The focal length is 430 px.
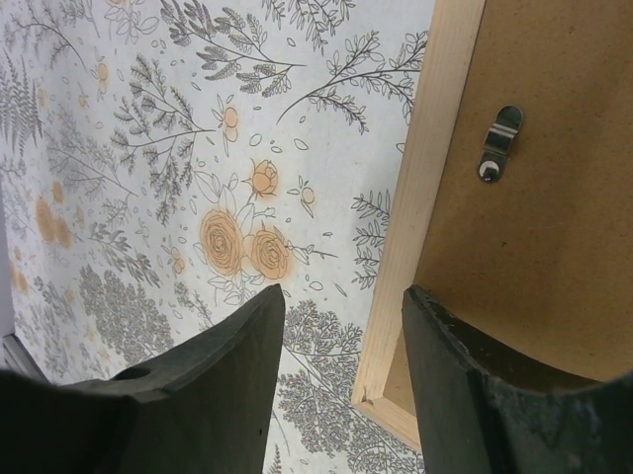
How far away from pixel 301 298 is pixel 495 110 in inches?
5.21

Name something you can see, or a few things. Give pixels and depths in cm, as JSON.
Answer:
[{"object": "small metal clip", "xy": [500, 143], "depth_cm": 11.8}]

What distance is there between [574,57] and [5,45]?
0.481 meters

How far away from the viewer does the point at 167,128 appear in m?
0.265

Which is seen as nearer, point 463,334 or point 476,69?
point 463,334

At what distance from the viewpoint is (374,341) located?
16.5cm

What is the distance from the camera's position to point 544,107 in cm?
11.1

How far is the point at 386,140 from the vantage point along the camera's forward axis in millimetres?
168

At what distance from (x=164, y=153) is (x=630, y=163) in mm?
245

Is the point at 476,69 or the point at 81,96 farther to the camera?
the point at 81,96

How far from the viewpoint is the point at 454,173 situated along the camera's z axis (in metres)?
0.131

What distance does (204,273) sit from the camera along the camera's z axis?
27.0 centimetres

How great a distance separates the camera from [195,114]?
0.245 m

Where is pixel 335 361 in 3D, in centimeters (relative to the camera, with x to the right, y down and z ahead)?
(1.0, 6.2, 21.0)

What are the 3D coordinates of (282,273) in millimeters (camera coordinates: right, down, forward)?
(-17, 19, 223)

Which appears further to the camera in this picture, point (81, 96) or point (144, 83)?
point (81, 96)

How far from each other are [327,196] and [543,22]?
10.8 cm

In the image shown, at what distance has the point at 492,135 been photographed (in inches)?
4.68
